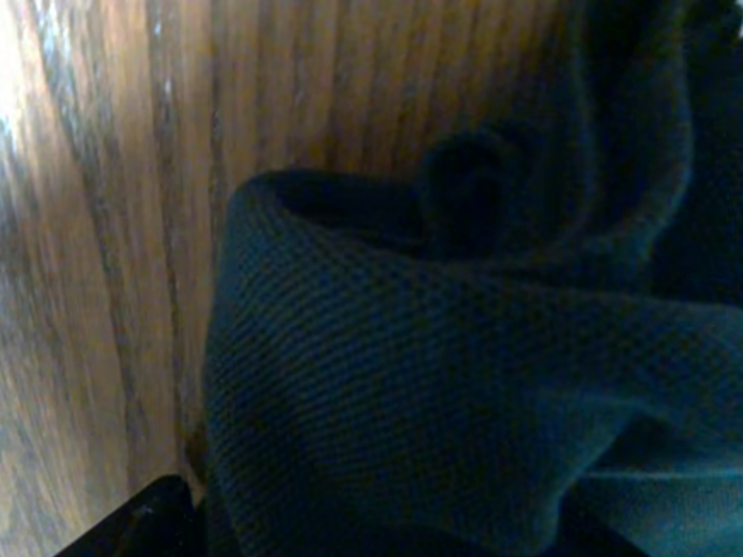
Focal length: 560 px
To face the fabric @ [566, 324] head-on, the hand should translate 24 millimetres right and 45 millimetres up.
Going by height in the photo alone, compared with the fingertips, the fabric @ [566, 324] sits higher.
